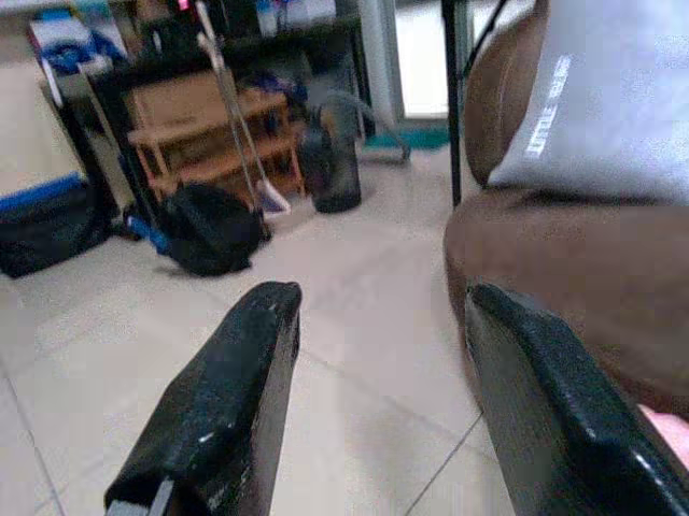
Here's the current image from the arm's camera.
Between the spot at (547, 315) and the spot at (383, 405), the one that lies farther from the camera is the spot at (383, 405).
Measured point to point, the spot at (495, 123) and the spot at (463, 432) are fifty-five centimetres apart.
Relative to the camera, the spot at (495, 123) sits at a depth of seventy-four centimetres.
